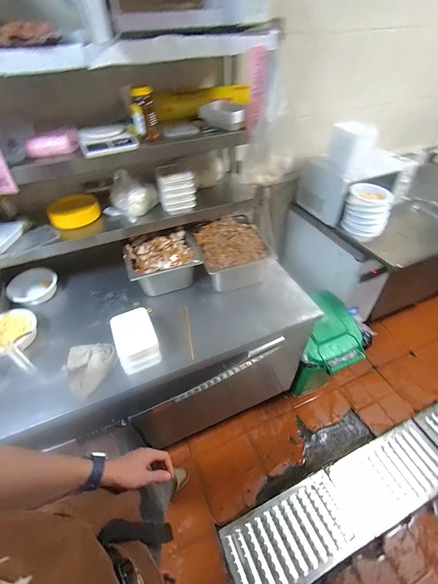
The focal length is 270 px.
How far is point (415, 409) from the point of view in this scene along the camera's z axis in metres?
1.526

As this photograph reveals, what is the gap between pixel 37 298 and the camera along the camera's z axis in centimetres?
103.0

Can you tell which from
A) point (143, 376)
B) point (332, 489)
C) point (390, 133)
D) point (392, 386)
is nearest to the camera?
point (143, 376)

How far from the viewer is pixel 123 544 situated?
397mm

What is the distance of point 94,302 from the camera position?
110.0cm

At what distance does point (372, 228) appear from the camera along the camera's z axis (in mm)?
1243

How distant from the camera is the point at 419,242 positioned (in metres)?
1.436

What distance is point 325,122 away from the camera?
1.335 meters

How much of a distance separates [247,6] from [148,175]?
0.597 meters

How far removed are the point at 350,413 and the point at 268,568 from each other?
78.4cm

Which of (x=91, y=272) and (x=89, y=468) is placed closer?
(x=89, y=468)

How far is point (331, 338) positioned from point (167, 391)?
0.817 metres

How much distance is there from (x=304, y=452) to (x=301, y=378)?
0.404 m

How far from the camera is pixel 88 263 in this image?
1209mm

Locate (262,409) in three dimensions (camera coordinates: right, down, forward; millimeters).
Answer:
(239, 641, 1491)

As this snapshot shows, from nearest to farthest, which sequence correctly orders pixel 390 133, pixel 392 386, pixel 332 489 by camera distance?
pixel 332 489 → pixel 392 386 → pixel 390 133

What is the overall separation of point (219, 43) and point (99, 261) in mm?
898

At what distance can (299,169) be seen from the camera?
4.896ft

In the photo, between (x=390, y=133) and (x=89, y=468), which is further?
(x=390, y=133)

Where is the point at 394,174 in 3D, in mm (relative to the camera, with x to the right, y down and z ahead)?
(878, -587, 1370)

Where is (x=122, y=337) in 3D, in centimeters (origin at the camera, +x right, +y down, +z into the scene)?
(-28.1, 13.3, 79.7)

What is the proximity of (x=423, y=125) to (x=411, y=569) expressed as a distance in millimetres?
2350

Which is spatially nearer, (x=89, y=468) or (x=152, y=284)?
(x=89, y=468)
